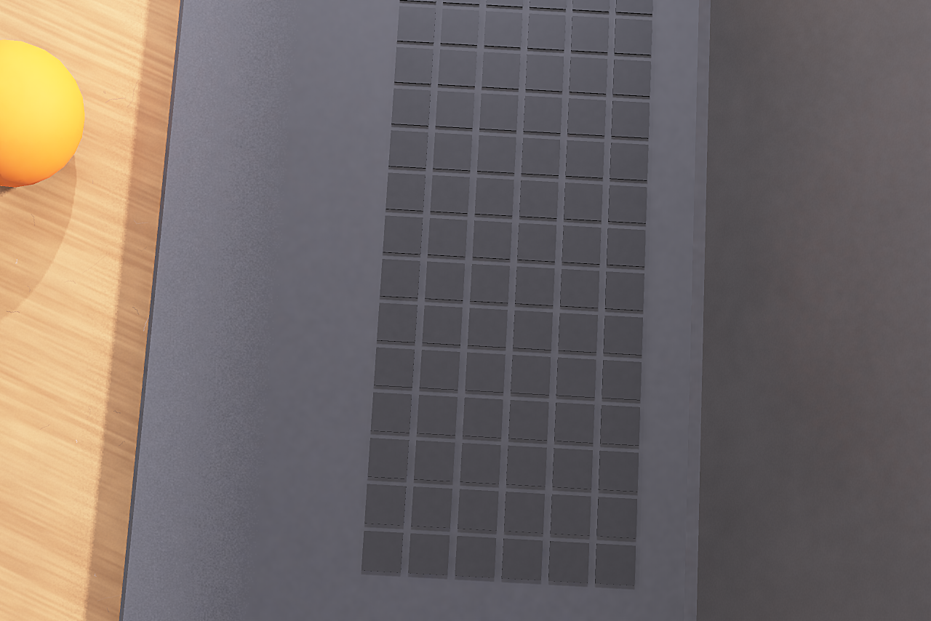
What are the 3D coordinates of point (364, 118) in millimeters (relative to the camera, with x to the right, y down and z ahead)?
(-44, -83, 635)

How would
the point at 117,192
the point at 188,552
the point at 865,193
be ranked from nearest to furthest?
the point at 865,193, the point at 188,552, the point at 117,192

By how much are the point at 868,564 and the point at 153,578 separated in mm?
281

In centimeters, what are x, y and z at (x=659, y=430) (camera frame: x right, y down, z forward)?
(8.0, 5.0, 61.0)

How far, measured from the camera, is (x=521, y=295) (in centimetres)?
61.9

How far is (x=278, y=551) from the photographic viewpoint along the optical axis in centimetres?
59.8

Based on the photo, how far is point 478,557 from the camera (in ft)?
1.96

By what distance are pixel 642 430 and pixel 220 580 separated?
0.18 meters

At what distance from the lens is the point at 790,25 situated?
1.917 ft

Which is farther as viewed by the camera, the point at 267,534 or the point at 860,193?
the point at 267,534

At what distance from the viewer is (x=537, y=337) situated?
0.62 metres

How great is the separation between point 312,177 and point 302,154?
11 mm

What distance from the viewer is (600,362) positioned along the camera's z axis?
24.22 inches

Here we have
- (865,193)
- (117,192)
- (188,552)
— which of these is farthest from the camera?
(117,192)

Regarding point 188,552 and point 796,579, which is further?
point 188,552

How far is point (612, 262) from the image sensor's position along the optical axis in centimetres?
62.3

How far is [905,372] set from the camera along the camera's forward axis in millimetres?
499

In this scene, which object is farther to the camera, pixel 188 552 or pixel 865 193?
pixel 188 552

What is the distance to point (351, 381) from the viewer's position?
0.61 meters

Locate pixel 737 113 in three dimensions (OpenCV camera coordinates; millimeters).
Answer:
(112, -82, 609)

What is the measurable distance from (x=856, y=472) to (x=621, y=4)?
0.24m

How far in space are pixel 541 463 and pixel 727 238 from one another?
120mm

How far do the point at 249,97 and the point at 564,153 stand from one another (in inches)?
5.45
